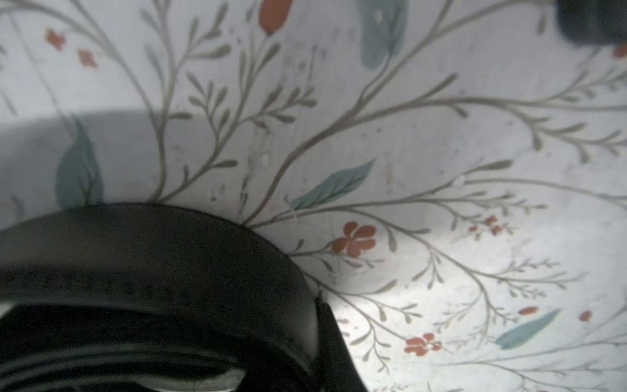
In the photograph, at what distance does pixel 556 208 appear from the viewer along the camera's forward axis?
0.079 metres

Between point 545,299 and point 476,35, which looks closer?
point 476,35

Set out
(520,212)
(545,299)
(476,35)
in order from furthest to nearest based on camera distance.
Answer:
1. (545,299)
2. (520,212)
3. (476,35)

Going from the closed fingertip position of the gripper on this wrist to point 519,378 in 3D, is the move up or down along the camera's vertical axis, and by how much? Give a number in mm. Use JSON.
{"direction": "down", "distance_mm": 51}

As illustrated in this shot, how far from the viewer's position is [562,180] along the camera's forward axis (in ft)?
0.243

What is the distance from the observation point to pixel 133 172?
68 millimetres

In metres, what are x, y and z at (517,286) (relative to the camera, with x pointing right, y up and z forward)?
(0.093, -0.038, 0.095)

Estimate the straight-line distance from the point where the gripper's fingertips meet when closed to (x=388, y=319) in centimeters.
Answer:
3.9

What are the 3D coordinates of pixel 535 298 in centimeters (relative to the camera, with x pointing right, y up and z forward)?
(10.4, -4.5, 9.9)

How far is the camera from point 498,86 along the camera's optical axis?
61 millimetres

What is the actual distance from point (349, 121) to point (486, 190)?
2.11 inches

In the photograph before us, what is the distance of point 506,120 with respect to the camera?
0.213 ft

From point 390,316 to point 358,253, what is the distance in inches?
1.56

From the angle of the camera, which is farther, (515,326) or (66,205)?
(515,326)

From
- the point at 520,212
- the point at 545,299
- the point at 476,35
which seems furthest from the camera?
the point at 545,299

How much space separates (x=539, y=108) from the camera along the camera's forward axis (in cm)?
6.4

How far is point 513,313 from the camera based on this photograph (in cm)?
10.3

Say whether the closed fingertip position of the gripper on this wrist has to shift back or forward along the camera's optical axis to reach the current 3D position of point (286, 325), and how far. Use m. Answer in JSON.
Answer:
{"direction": "back", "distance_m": 0.035}

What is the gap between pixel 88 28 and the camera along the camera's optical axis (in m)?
0.052

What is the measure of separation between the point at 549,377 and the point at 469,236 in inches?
4.97

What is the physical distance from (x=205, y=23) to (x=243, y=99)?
17mm

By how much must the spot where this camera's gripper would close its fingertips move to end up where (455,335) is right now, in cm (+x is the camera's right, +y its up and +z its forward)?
(7.4, -1.6, 1.4)

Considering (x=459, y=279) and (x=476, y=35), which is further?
(x=459, y=279)

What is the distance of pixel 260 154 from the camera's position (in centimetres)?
6.7

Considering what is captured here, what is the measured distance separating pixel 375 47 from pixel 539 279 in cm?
11.4

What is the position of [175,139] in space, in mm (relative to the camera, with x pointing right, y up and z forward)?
(-37, 14, 64)

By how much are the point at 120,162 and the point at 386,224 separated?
8.8 cm
